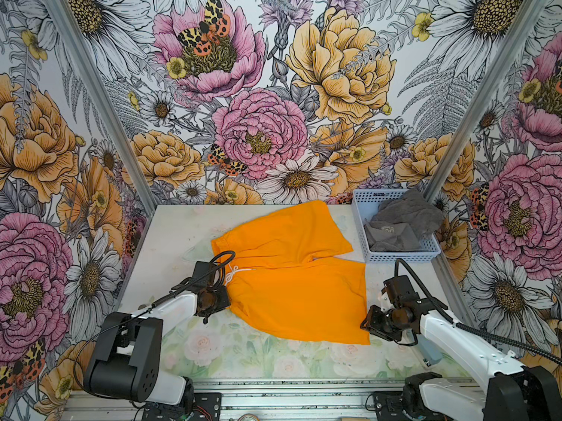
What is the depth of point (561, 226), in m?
0.68
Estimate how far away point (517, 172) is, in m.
0.80
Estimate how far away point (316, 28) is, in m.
0.78
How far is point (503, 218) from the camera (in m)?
0.84
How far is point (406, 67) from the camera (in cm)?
85.6
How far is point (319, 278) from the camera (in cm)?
99.5
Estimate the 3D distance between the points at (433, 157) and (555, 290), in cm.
59.6
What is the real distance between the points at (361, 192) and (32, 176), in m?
1.07
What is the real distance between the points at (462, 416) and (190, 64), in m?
1.09
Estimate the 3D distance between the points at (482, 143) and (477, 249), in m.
0.34
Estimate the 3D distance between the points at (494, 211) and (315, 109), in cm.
64.8
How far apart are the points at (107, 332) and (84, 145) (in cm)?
63.6
